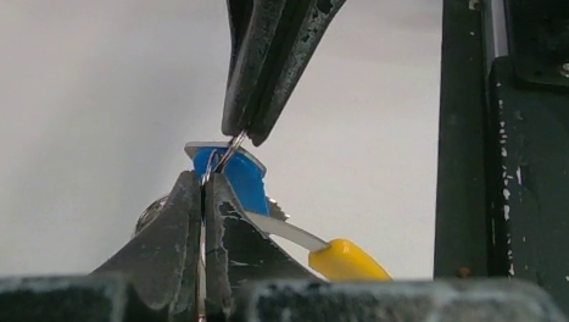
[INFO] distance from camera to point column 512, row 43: 43.4 centimetres
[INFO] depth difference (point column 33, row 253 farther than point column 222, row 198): 21.2 centimetres
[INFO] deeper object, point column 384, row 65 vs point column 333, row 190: point column 384, row 65
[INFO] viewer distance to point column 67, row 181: 36.7 centimetres
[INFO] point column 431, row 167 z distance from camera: 37.5 centimetres
